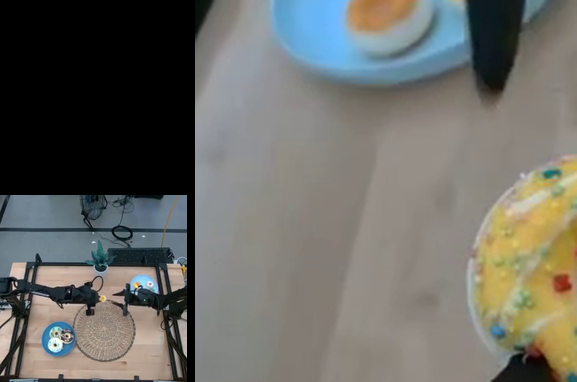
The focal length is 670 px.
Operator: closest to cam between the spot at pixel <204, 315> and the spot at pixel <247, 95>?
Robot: The spot at pixel <204, 315>
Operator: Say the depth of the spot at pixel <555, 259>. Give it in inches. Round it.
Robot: 4 inches
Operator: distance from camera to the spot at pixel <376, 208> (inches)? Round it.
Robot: 13 inches
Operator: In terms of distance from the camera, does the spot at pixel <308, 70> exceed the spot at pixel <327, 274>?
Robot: Yes
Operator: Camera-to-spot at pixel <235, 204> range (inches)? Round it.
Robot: 15 inches
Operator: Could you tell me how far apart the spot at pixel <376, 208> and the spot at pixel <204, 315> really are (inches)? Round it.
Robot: 4 inches
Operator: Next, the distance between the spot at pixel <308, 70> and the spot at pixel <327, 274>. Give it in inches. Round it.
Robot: 6 inches
